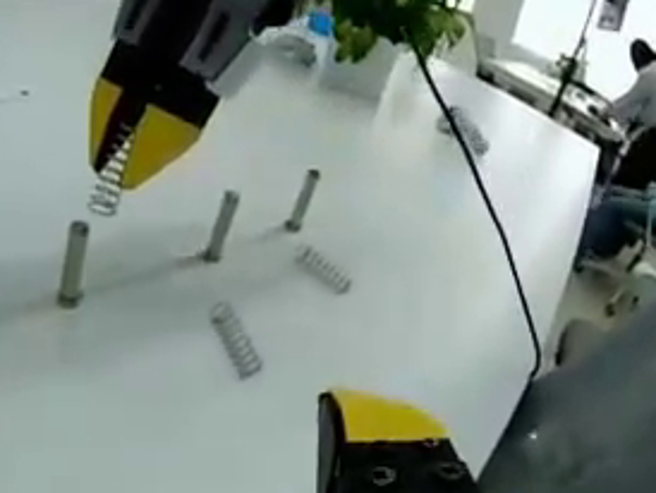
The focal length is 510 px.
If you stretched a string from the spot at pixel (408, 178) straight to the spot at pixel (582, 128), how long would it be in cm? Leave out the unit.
285.2

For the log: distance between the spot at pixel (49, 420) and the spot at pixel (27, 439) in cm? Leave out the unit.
1.7

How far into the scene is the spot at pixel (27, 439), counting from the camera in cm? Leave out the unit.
20.4

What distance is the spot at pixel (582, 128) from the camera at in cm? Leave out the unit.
297.0

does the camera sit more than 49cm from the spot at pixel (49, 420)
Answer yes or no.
No.

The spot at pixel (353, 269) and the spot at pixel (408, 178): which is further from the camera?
spot at pixel (408, 178)

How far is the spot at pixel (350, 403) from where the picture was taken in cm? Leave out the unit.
11.2

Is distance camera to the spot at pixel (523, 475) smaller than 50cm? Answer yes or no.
Yes.

